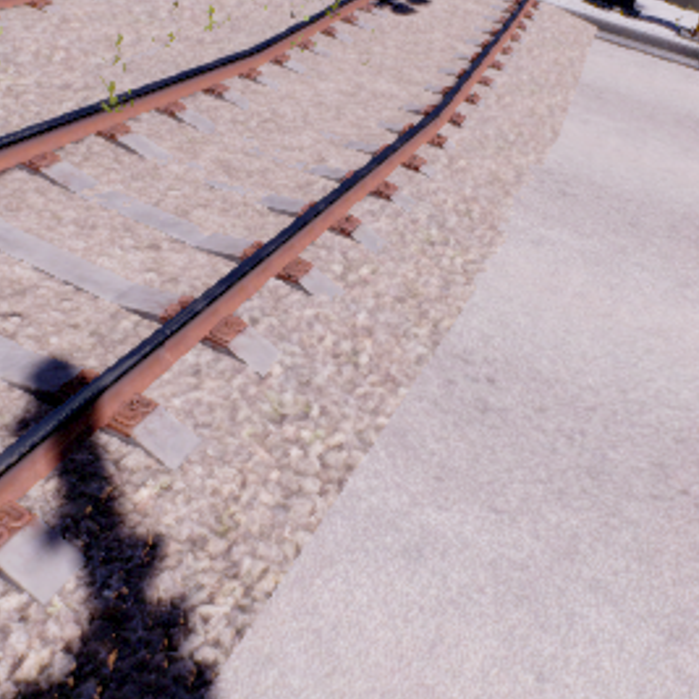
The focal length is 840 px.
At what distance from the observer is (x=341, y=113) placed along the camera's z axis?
27.3ft

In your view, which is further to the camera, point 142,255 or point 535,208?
point 535,208

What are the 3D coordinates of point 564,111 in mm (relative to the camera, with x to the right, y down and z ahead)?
(2702, -3037, 10220)

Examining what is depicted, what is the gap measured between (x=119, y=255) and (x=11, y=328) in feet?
3.25

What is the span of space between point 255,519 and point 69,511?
2.72 feet

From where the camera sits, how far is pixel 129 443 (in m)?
4.07

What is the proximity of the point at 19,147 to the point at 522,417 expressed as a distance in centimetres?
396

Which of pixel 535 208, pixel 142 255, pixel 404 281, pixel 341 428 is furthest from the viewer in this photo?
pixel 535 208

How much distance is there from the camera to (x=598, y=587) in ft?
14.0

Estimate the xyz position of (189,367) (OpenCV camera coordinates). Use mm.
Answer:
(-870, 71, 4626)

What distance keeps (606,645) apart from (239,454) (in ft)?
6.34

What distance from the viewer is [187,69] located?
328 inches

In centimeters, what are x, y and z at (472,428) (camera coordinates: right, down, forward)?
(73, 43, 502)

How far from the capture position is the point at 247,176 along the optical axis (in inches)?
264

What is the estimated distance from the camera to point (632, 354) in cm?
604

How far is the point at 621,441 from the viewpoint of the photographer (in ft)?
17.1

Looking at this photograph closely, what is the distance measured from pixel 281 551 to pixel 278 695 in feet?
2.11

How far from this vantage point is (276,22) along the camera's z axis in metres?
10.3

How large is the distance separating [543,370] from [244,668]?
2949mm

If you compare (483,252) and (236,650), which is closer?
(236,650)

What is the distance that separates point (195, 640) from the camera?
3.47 meters

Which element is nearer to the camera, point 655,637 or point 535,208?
point 655,637

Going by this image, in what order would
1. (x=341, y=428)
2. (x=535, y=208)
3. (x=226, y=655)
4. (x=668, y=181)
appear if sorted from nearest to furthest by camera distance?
(x=226, y=655) < (x=341, y=428) < (x=535, y=208) < (x=668, y=181)
